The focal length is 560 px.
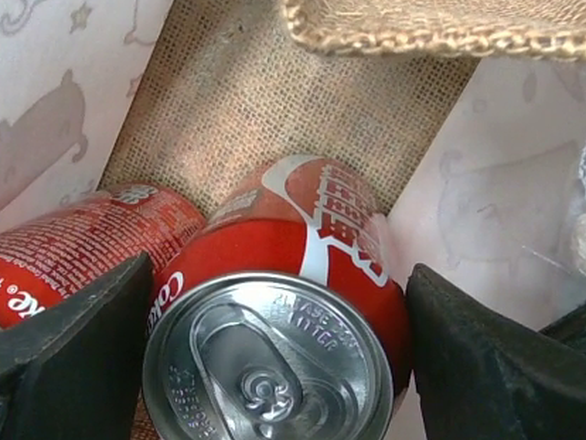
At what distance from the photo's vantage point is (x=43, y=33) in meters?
0.142

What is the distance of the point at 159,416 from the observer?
119mm

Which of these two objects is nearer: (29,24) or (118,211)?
(29,24)

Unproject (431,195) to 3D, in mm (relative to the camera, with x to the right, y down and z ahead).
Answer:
(51, -9, 206)

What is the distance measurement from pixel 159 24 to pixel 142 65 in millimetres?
17

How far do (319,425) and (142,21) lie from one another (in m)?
0.147

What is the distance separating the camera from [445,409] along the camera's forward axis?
7.9 centimetres

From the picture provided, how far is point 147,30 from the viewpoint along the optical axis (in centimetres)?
19.8

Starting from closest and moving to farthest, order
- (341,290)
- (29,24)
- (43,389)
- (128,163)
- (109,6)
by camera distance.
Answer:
(43,389) → (341,290) → (29,24) → (109,6) → (128,163)

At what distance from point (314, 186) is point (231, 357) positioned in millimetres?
59

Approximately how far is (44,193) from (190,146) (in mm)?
59

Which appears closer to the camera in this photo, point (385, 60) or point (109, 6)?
point (109, 6)

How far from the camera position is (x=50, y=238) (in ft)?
0.491

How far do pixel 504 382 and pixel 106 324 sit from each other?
66 mm

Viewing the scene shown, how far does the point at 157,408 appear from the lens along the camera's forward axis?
0.388ft

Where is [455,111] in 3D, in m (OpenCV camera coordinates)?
(0.058, -0.039, 0.199)

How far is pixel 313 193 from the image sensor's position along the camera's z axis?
150 millimetres

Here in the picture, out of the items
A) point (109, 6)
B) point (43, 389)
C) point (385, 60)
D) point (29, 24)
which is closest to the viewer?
point (43, 389)

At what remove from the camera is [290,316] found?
110 millimetres

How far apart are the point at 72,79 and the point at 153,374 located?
10.5 cm

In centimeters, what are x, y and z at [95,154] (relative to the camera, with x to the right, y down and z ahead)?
(-7.7, -2.5, 21.4)

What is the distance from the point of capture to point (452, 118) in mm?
199

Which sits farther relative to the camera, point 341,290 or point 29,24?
point 29,24
